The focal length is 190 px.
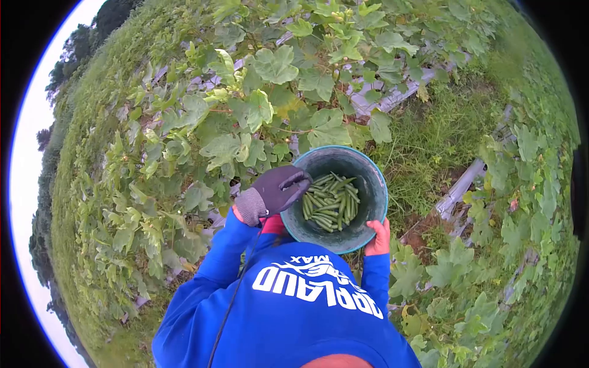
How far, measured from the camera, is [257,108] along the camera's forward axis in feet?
1.314

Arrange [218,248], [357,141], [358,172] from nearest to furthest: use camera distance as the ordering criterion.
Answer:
[218,248]
[358,172]
[357,141]

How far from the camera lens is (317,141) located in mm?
597

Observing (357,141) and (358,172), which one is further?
(357,141)

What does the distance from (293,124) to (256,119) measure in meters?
0.375

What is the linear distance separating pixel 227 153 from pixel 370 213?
478mm

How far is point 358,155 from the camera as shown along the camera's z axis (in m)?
0.499

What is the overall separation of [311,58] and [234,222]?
0.641 m

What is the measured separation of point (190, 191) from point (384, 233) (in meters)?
0.665

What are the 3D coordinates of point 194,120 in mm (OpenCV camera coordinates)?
(-295, -204, 449)

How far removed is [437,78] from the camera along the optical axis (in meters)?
0.768

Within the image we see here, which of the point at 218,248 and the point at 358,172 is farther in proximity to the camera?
the point at 358,172

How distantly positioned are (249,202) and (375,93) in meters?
0.687

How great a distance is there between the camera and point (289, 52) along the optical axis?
38.5 cm

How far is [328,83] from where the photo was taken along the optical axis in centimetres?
51.6

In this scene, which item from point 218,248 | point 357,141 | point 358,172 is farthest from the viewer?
point 357,141

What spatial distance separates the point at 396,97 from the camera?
1152mm

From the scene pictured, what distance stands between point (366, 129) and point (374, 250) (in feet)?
1.705

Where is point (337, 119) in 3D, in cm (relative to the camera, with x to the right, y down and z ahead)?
(13.0, -24.3, 58.6)

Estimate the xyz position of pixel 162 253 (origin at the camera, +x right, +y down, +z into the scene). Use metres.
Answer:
(-0.654, 0.293, 0.697)

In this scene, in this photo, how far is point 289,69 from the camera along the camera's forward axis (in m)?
0.407

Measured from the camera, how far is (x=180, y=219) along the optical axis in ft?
1.643

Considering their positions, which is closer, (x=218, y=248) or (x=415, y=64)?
(x=218, y=248)
